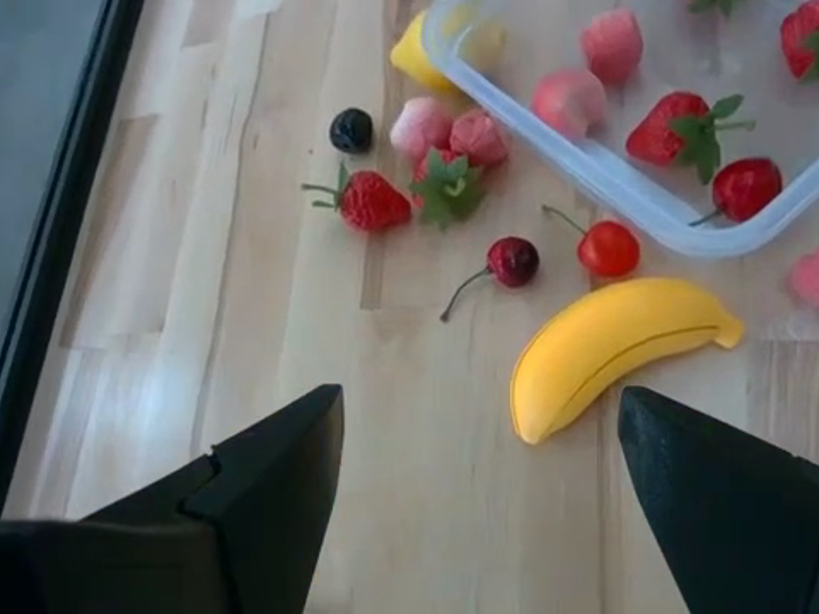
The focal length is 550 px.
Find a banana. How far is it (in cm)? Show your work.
Location: (645, 318)
Edges: (510, 394), (712, 295)
Size in pixels = sqrt((712 - 510)^2 + (394 - 295)^2) = 225 px
True size: about 8.6 cm
Distance = focal length * true size / size in pixels = 550 * 8.6 / 225 = 21.0 cm
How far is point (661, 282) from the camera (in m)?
0.216
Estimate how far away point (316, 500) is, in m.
0.089
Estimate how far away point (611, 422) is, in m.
0.229
